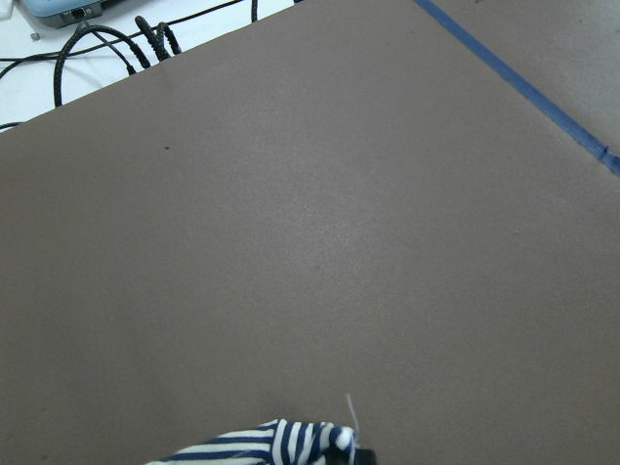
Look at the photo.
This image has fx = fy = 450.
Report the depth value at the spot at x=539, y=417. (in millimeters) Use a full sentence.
The camera is separated from the spot at x=539, y=417 by 194mm.
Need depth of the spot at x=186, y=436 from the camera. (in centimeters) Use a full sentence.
The z-distance from the camera to the spot at x=186, y=436 is 20.0cm.
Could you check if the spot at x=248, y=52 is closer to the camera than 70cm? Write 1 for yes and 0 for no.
1
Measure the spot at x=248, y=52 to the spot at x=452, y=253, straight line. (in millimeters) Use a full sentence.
The 3D distance between the spot at x=248, y=52 and the spot at x=452, y=253 comes to 206mm.
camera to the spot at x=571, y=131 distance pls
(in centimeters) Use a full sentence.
Along the camera's viewing axis, the spot at x=571, y=131 is 26.8cm out.
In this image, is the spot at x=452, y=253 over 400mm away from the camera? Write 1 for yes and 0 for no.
0
